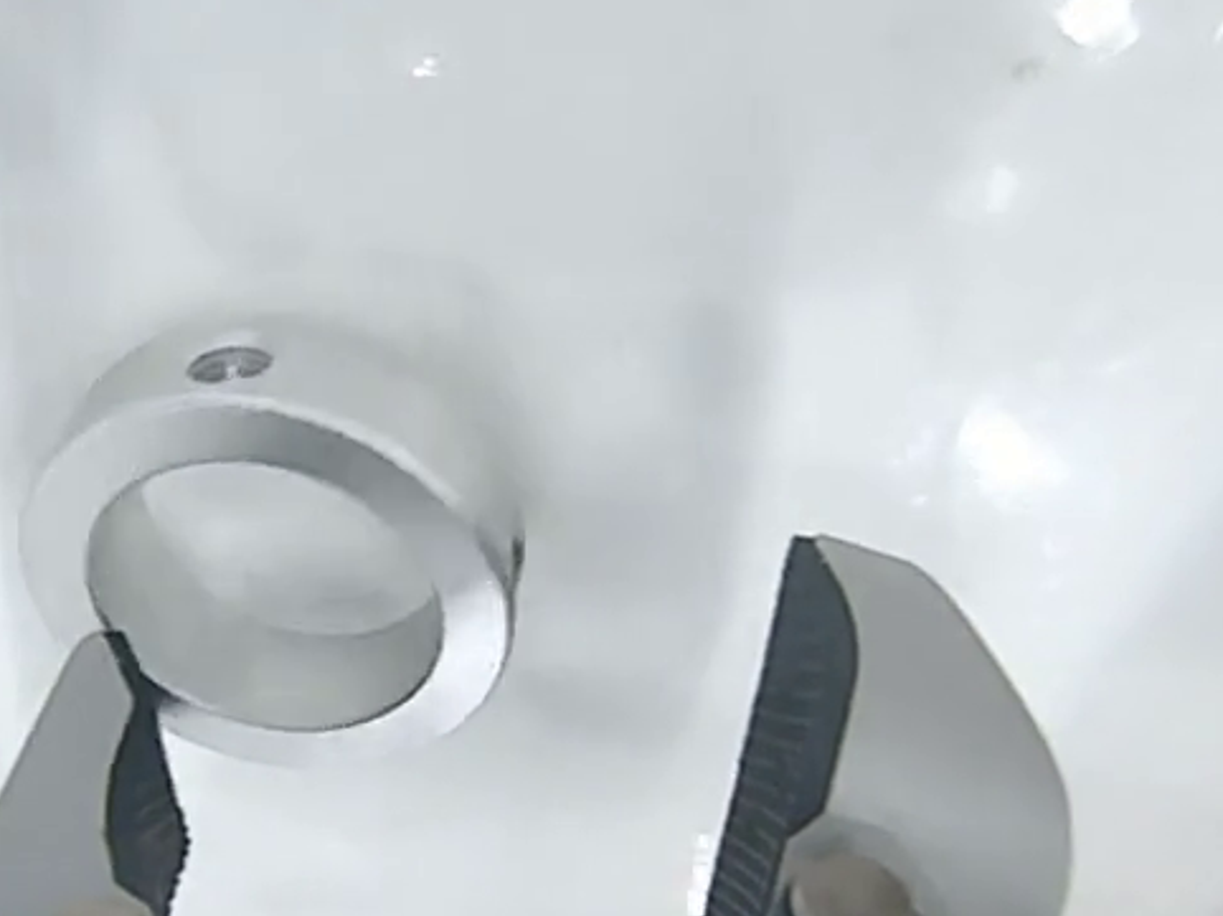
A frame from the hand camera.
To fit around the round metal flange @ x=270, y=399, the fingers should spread 5.3 centimeters.
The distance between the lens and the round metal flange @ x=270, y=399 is 11.7 centimeters.
